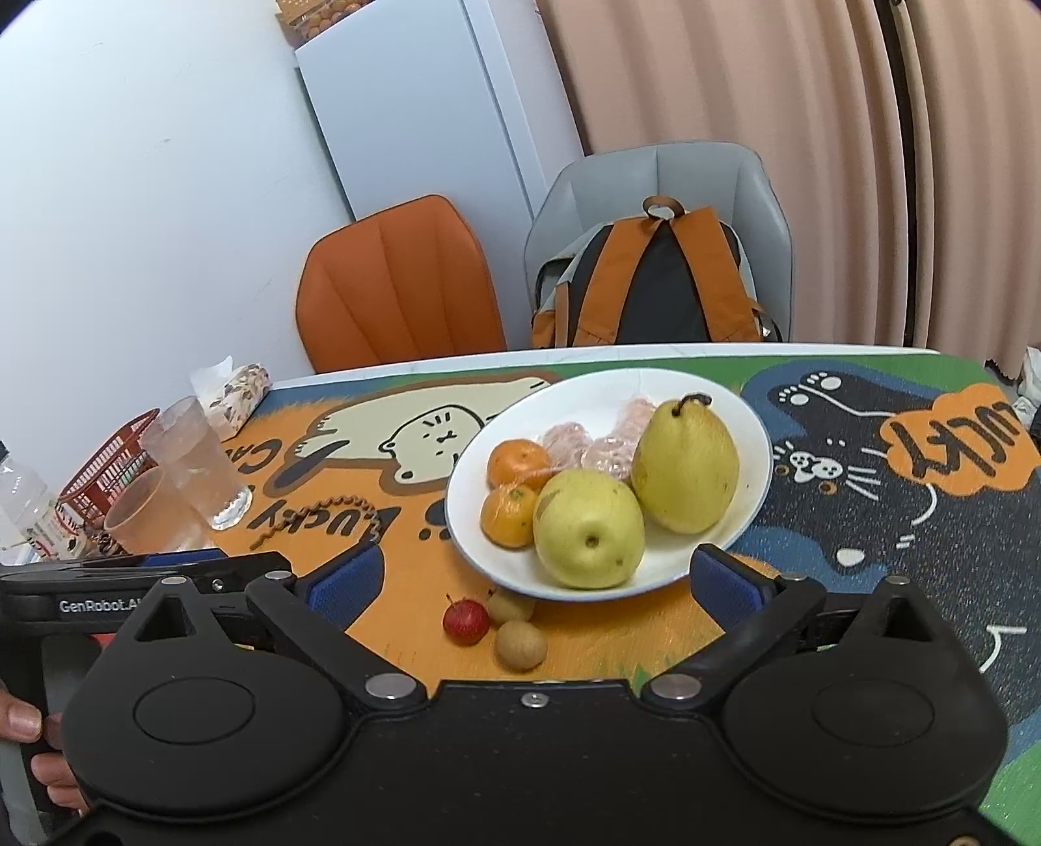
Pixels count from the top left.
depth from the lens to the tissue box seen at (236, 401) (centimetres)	61
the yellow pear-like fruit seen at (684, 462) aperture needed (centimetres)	6
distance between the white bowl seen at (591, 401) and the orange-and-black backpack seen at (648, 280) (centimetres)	38
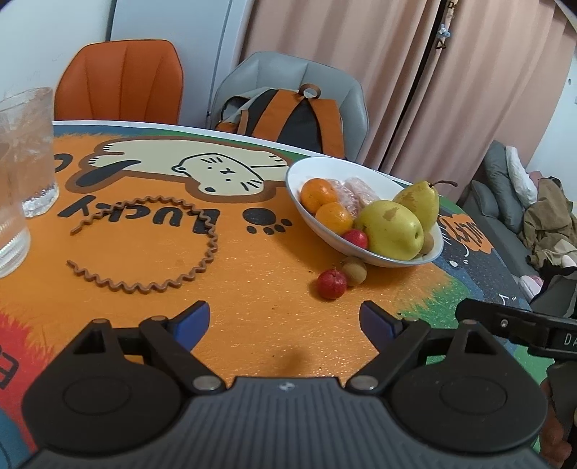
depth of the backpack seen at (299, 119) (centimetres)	68
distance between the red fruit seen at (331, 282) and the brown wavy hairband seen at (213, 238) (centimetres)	11
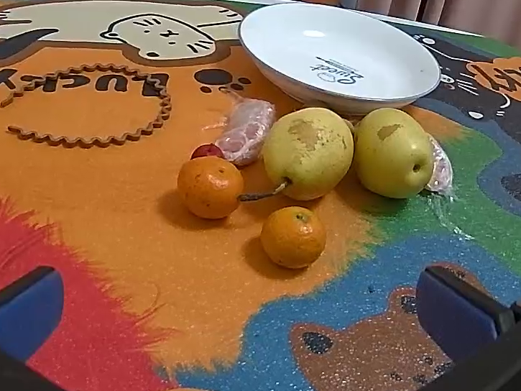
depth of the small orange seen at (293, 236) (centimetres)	32
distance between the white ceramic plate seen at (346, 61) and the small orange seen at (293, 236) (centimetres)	30
